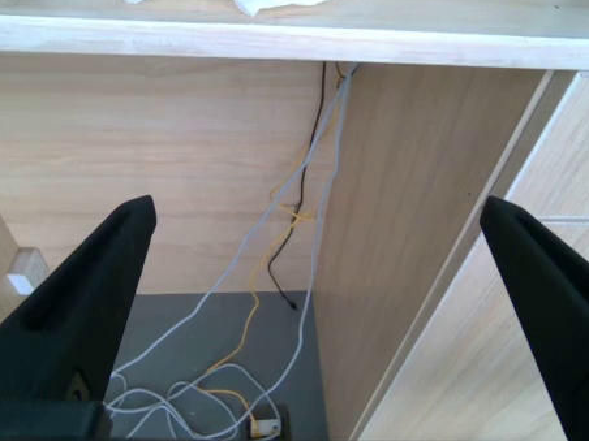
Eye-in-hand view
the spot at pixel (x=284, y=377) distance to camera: 107.1 cm
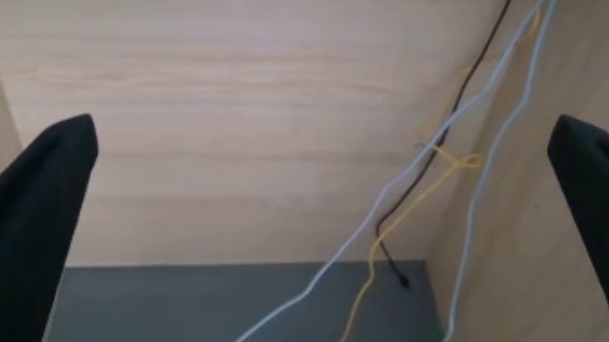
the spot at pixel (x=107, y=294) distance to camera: 113.7 cm
